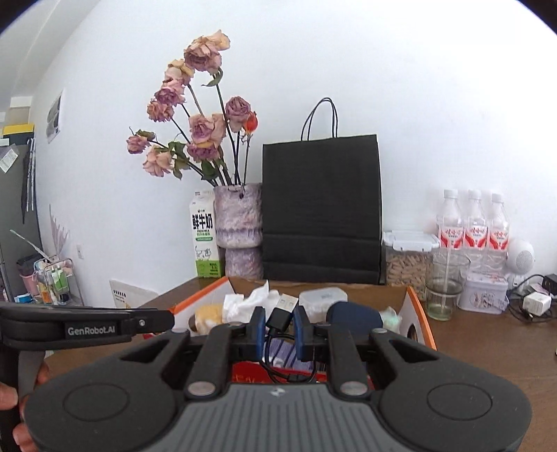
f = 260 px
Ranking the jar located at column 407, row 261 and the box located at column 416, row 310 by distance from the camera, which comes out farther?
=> It would be the jar.
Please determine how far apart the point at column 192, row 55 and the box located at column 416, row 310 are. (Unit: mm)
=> roughly 527 millimetres
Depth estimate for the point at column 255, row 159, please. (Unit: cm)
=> Somewhere near 67.9 centimetres.
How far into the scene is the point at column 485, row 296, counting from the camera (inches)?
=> Depth: 14.3 inches.
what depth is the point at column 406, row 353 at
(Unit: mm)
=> About 70 millimetres from the camera.
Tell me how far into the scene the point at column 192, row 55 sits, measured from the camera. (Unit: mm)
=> Depth: 357 millimetres.
